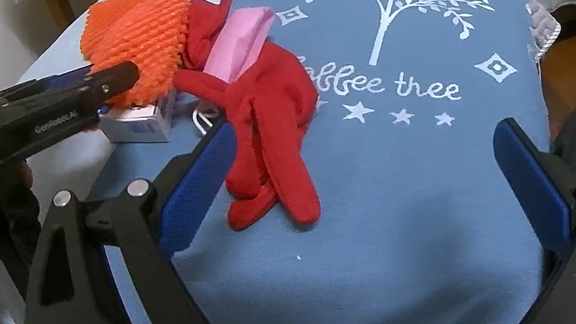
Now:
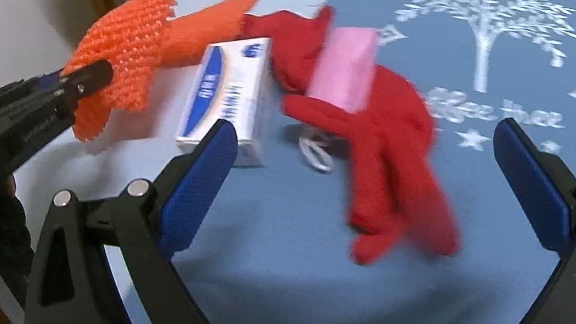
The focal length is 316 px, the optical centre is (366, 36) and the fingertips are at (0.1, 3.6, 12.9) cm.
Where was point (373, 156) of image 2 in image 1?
[243, 123]
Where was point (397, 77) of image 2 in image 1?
[284, 52]
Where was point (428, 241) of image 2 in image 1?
[290, 207]
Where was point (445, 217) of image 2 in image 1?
[306, 183]
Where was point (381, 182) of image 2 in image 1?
[250, 148]
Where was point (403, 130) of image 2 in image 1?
[275, 100]
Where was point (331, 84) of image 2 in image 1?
[220, 59]
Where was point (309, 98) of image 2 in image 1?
[198, 73]
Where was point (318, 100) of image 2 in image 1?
[205, 74]
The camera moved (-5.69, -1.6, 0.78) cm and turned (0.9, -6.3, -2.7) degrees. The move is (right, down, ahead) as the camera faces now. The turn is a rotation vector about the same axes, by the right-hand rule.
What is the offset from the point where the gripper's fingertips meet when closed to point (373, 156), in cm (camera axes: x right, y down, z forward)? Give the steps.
Match in image 1: (243, 123)
Lens distortion: too large to triangulate
Depth ≈ 16.2 cm
Right of the camera ≈ 0.4 cm
Down from the camera ≈ 6.5 cm
Offset = (right, down, depth) − fingertips = (0.4, 6.5, 16.2) − (0.1, 3.6, 12.9) = (0.3, 2.9, 3.3) cm
Would the fingertips close on that exact spot? no
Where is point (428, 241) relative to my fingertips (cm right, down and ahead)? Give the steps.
Match in image 1: (290, 207)
Lens distortion: too large to triangulate
Depth ≈ 12.6 cm
Right of the camera ≈ 3.0 cm
Down from the camera ≈ 9.9 cm
Offset = (right, down, depth) − fingertips = (3.0, 9.9, 12.6) − (0.1, 3.6, 12.9) = (2.9, 6.3, -0.3) cm
Would the fingertips close on that exact spot? no
